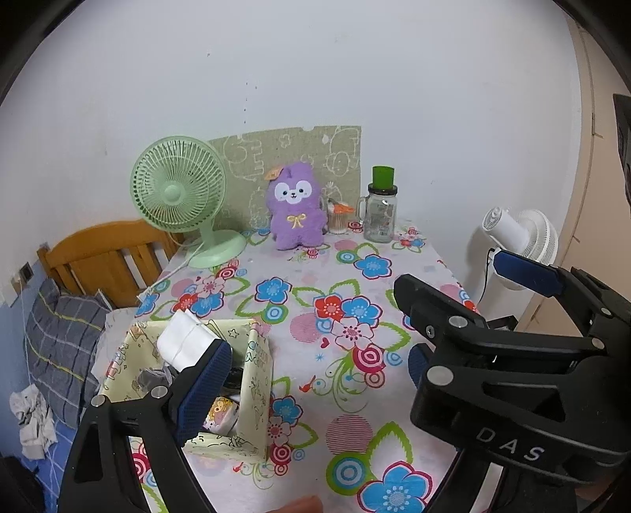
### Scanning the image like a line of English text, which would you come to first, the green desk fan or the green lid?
The green desk fan.

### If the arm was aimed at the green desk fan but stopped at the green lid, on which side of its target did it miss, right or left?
Right.

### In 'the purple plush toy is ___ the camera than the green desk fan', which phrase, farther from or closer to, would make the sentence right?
Farther from.

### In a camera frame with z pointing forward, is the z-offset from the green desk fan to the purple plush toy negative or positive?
Positive.

